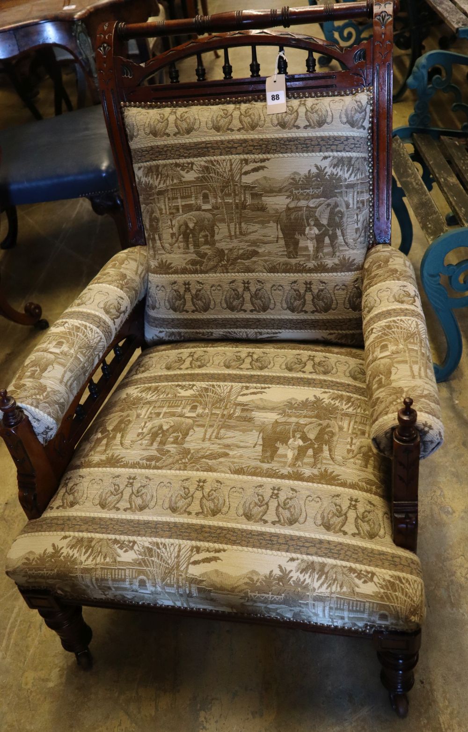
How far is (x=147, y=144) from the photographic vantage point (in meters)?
1.25

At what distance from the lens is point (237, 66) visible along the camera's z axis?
14.0ft

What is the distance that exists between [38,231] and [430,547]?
2346 millimetres

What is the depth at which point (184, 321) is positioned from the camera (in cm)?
138

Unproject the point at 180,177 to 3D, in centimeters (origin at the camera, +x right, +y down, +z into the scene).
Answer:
(-11, -40, 126)

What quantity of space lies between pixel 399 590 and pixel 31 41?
225 centimetres

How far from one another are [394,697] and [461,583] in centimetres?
33

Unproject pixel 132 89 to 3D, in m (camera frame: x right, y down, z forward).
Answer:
(-0.22, -0.59, 1.27)

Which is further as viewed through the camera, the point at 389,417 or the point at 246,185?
the point at 246,185

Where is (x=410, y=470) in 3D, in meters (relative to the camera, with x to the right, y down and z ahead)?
(0.25, 0.15, 0.86)

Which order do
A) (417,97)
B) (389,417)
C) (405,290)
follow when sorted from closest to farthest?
(389,417) → (405,290) → (417,97)

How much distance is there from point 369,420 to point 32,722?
0.91 m

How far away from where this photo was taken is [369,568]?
0.90 metres

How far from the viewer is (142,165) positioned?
128 cm

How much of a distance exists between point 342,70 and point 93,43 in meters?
1.42

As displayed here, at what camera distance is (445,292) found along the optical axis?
164 cm

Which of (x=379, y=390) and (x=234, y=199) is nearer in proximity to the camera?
(x=379, y=390)

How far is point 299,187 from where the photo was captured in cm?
120

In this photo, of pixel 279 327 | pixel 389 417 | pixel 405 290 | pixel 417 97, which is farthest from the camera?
pixel 417 97

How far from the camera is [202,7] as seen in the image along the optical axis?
15.0 ft

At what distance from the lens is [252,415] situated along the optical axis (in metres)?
1.15

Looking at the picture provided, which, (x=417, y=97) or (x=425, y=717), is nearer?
(x=425, y=717)

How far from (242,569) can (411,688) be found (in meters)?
0.45
